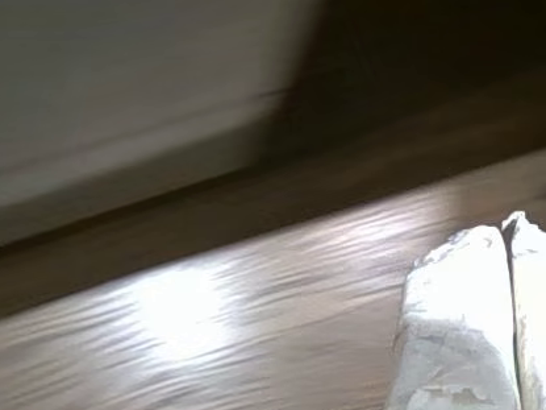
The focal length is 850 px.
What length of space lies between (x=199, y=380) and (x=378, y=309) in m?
0.20

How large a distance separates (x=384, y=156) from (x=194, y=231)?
0.721 feet

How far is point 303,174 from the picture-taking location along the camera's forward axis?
930 mm

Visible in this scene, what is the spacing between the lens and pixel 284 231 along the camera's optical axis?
91.9 centimetres

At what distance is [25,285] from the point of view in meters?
0.88

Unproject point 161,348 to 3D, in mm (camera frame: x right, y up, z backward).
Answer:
(-109, -145, -881)

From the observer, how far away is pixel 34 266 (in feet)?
2.89

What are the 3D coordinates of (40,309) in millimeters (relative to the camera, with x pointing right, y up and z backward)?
(-220, -103, -875)

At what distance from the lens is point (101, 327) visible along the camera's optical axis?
34.60 inches

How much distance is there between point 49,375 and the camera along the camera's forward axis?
34.04 inches

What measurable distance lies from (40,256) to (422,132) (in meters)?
0.42

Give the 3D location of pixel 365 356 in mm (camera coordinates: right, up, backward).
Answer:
(98, -161, -902)

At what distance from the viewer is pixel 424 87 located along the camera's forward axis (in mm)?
966

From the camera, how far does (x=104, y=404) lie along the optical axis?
2.839 feet

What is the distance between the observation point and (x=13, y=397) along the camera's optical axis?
858mm
